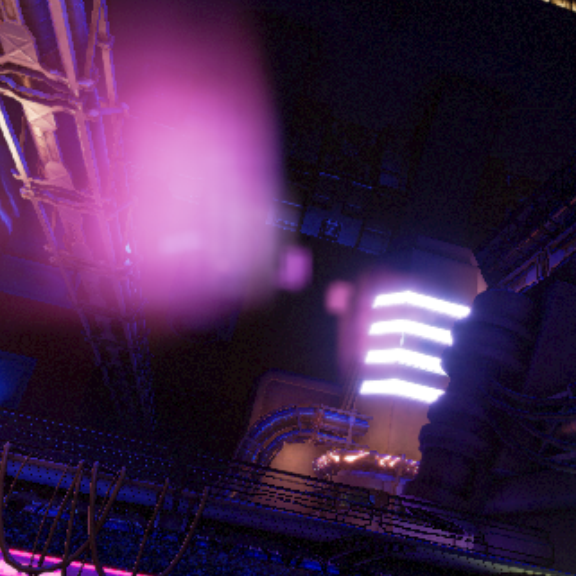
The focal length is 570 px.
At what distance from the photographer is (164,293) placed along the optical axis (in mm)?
74282

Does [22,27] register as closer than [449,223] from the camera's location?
Yes

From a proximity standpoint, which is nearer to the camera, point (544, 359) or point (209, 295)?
point (544, 359)

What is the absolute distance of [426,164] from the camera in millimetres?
71630

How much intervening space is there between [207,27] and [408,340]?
1918 inches

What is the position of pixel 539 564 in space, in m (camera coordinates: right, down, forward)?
(6.95, 7.58, 15.44)

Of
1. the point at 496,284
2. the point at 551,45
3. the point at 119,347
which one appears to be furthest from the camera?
the point at 551,45

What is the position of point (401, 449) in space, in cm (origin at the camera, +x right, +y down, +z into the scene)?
(827, 1158, 4097)

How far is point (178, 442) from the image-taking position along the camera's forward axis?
201 feet

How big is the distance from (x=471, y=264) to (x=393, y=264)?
6.65 meters

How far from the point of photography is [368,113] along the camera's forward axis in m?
77.9

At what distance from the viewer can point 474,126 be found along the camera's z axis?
70.6 meters

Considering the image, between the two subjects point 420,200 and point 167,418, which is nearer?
point 167,418

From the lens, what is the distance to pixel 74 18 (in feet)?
40.5

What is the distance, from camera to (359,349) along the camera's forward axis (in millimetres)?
48187

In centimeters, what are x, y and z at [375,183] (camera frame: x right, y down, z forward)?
(1187, -1382, 7524)

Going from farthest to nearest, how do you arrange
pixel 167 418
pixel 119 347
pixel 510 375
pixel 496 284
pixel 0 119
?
pixel 167 418 → pixel 496 284 → pixel 119 347 → pixel 510 375 → pixel 0 119

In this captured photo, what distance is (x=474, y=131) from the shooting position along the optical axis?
232 feet

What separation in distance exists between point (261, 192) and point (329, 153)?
12.4 m

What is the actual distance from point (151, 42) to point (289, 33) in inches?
759

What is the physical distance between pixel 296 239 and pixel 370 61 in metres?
24.4

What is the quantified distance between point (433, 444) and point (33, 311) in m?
42.4

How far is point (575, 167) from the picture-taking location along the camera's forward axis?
43.9 meters
